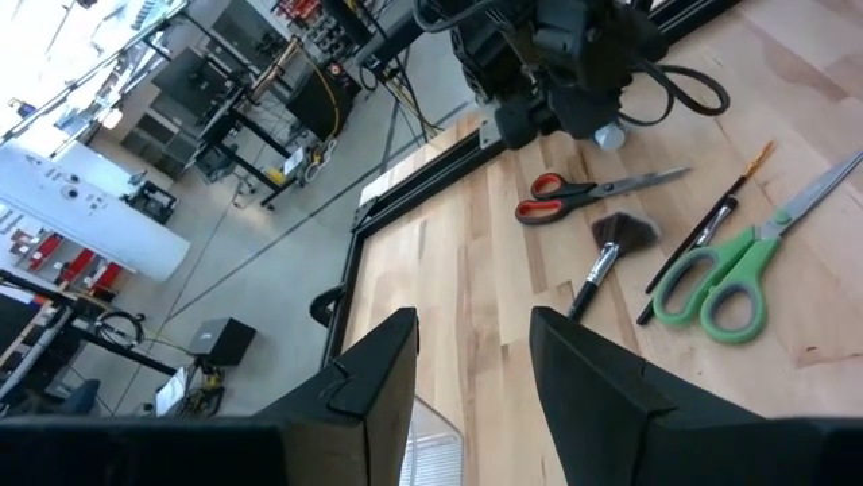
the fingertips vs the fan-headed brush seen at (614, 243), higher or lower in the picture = Lower
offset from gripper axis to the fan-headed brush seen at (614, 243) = Right: 16 centimeters, then down: 8 centimeters
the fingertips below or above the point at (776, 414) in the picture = Above
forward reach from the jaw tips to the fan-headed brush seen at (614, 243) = 29 centimeters
